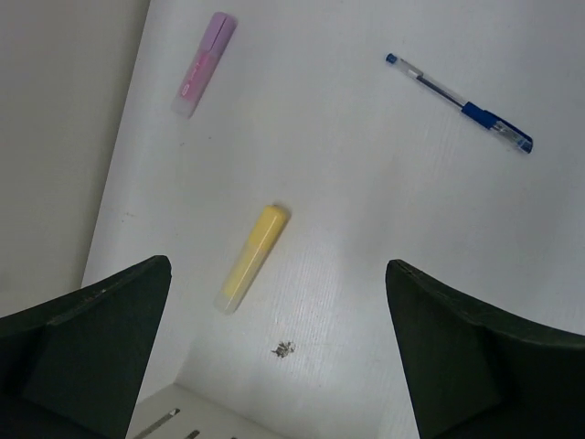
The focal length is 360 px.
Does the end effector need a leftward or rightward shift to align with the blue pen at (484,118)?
Right.
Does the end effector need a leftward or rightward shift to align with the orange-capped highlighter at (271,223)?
Left.
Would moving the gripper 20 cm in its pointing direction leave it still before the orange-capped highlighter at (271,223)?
Nope.
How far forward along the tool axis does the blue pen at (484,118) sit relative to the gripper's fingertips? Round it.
18 cm.
